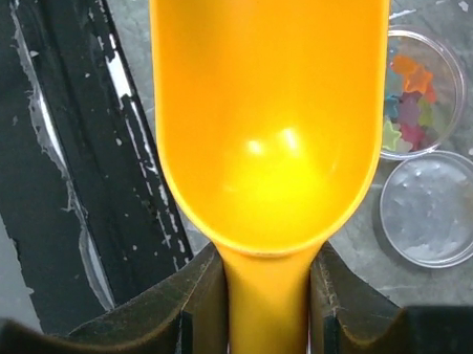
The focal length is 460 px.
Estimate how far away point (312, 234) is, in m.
0.121
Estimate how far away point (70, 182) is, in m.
0.326
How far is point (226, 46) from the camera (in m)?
0.130
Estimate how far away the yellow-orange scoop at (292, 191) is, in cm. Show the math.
Actual size: about 5.1 cm
Edge pixels: (172, 191), (365, 191)
Size in the image = 365 - 172 = 193 px
Depth = focal length * actual size / size in the image = 460 * 5.1 / 193 = 12.2 cm
